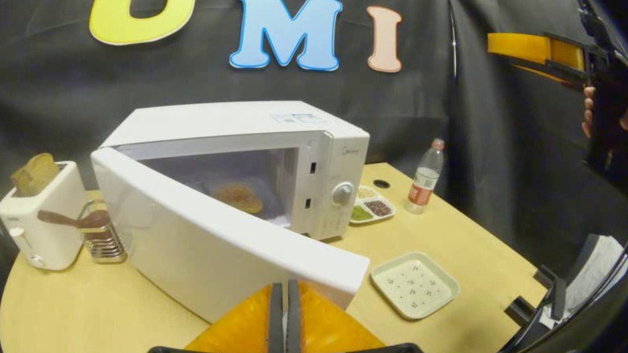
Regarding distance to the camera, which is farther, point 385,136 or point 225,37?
point 385,136

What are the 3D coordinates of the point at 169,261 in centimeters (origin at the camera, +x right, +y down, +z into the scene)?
(-15.5, 10.8, 23.1)

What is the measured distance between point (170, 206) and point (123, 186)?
0.290ft

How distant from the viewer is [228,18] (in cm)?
55.0

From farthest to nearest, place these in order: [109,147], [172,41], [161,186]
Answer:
1. [172,41]
2. [109,147]
3. [161,186]

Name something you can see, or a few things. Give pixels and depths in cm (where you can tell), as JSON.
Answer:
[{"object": "white microwave", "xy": [252, 143], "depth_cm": 37.3}, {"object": "plastic bottle", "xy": [425, 177], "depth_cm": 63.7}, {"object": "pale square plate", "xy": [415, 284], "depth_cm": 44.8}, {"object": "wooden table", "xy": [93, 327]}, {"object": "microwave door", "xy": [220, 251], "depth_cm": 16.8}]

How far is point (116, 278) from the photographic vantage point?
0.328 meters

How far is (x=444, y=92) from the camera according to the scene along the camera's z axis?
1037 mm

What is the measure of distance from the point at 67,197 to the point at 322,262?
1.711ft

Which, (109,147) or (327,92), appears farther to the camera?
(327,92)

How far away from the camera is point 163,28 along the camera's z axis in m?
0.463

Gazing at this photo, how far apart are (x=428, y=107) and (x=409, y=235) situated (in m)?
0.722

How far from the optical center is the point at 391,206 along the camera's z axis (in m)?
0.692

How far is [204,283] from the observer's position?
0.210 meters

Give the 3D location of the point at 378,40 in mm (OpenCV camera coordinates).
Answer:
(258, -571, 801)

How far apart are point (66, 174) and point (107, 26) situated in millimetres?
447

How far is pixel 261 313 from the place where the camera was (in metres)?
0.104

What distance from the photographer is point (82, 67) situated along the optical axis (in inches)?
15.15
